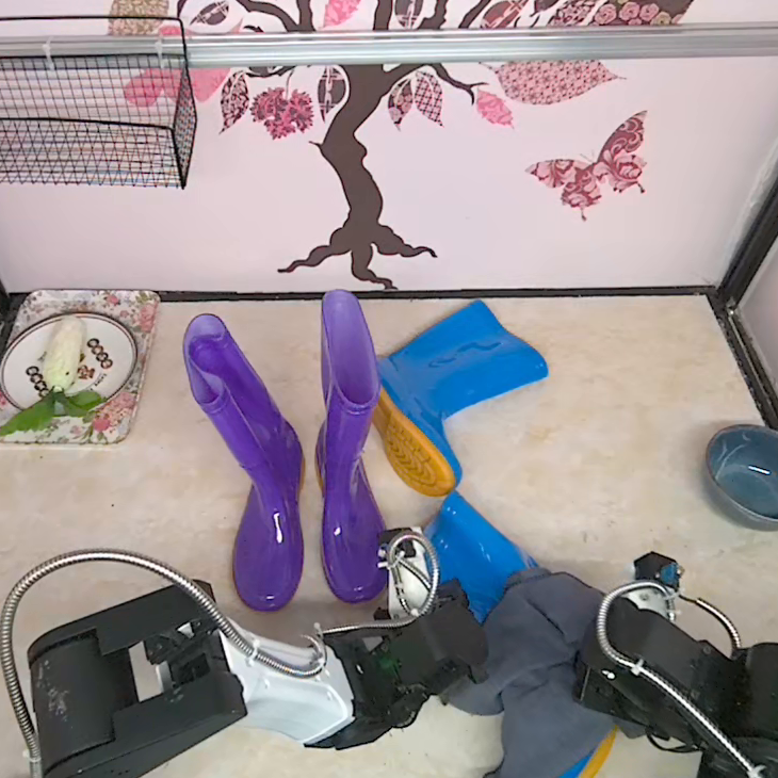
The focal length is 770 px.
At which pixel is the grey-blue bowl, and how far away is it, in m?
(759, 476), 1.008 m
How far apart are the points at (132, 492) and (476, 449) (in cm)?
46.4
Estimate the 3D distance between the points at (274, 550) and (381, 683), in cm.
25.1
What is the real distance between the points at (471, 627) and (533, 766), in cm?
15.0
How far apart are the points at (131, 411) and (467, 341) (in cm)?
49.5
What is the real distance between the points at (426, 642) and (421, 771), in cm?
23.7
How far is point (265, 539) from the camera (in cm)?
89.8
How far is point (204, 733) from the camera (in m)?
0.46
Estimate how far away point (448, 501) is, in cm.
90.9
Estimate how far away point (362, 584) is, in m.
0.88
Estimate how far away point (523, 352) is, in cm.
112.9
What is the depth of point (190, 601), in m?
0.48
